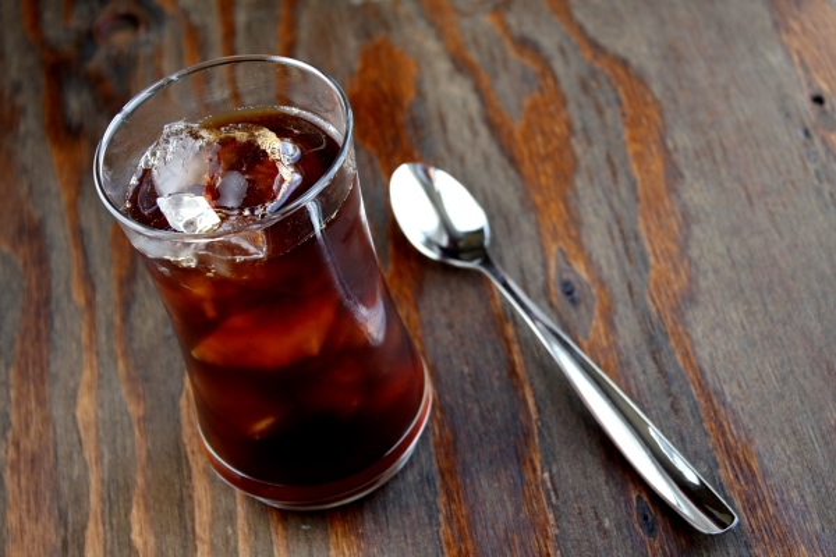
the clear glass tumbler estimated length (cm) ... 13
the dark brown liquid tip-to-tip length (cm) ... 11
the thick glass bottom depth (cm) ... 48
